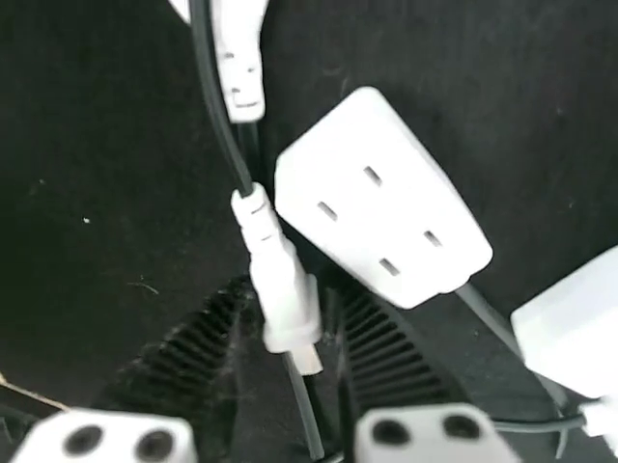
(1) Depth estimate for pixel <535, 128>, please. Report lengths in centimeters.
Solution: approx. 10 centimeters
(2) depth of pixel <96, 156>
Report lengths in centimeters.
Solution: approx. 11 centimeters
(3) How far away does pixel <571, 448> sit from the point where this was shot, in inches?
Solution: approx. 7 inches
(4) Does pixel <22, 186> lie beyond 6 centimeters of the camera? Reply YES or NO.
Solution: YES
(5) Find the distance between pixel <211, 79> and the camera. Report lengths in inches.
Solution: approx. 4 inches
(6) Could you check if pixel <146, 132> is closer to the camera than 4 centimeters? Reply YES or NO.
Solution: NO
